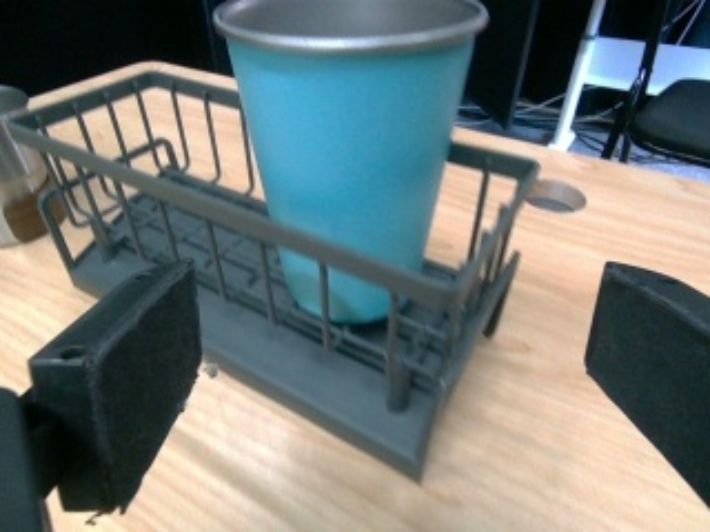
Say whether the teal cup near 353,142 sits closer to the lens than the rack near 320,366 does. Yes
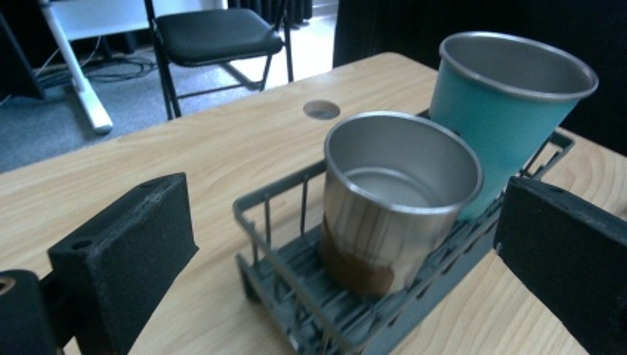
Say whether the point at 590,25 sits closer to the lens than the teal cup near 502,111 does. No
